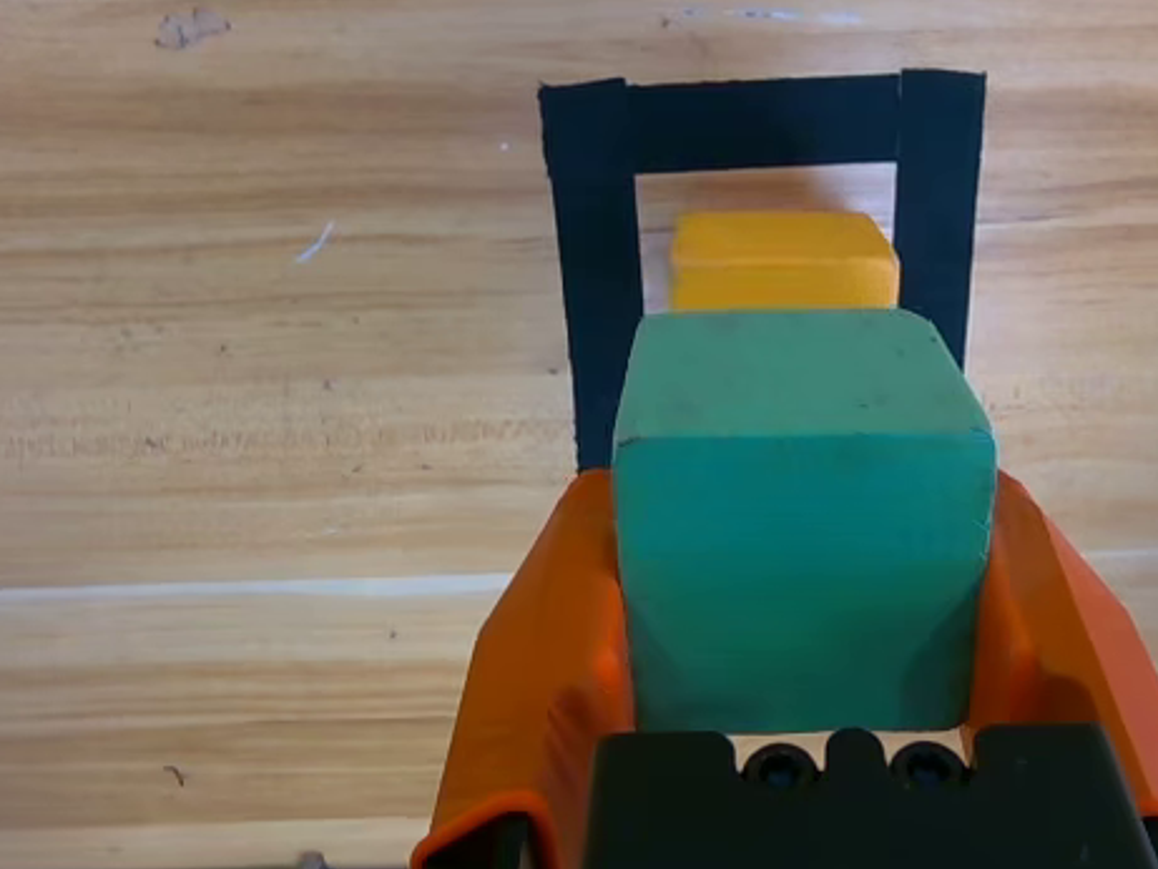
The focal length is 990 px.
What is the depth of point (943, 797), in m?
0.075
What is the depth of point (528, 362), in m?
0.254
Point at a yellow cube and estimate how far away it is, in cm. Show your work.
Position in the image: (737, 262)
Opposite edges: (671, 261), (895, 261)
Span in pixels = 895 - 671 = 224 px
Real span ≈ 3.7 cm
Distance from the camera = focal length · real span / span in pixels = 990 · 3.7 / 224 = 16.4 cm
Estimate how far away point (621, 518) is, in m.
0.108
